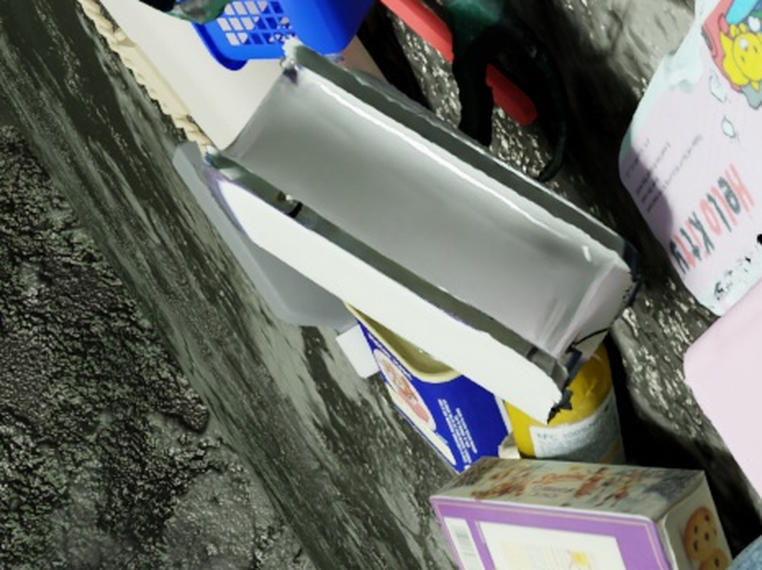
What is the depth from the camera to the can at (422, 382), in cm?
86.8
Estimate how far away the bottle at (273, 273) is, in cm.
92.1
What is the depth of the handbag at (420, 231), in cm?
58.3
